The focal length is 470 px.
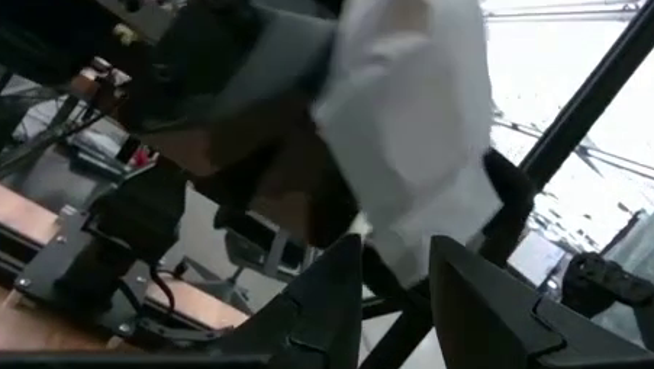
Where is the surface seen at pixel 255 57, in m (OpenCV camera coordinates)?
(-0.015, -0.027, 0.099)

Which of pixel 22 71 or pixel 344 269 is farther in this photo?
pixel 22 71

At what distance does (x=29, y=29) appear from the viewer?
5.38 inches

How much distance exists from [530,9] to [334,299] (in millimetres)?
4098

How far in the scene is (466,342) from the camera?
79 millimetres

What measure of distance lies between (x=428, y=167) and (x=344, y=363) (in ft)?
0.119

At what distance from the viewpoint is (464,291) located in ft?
0.257

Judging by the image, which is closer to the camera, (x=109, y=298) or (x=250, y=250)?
(x=109, y=298)

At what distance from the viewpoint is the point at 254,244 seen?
2.066 m

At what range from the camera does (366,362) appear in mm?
615

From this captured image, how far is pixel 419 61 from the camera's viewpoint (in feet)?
0.222

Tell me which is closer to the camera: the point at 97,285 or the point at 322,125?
the point at 322,125

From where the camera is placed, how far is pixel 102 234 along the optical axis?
1.654ft

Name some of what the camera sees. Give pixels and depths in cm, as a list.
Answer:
- white packet [408, 103]: 7.2 cm

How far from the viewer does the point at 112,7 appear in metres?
0.136

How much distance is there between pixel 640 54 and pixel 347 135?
65.5 centimetres

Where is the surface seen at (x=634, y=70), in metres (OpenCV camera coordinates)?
(0.395, -0.146, 0.576)

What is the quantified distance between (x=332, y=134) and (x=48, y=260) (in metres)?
0.556
